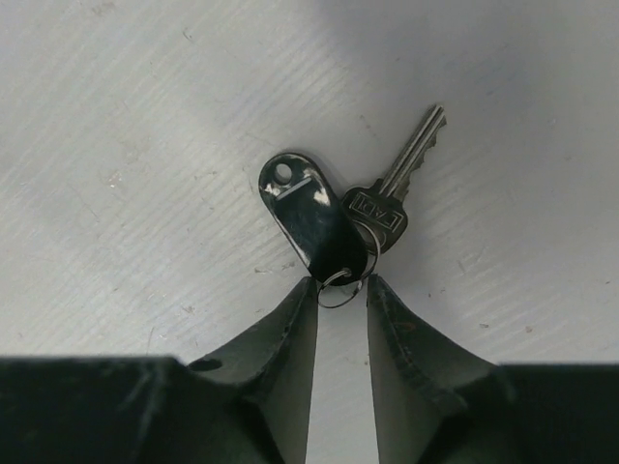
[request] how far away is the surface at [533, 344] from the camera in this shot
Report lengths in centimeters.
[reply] 15.2 cm
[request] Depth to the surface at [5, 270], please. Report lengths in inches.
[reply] 6.7 in
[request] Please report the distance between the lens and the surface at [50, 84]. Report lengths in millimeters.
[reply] 138 mm
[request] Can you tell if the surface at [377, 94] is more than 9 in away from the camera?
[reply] No
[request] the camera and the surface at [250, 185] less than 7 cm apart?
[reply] No
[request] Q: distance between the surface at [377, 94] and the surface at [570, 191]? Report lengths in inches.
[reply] 2.8 in
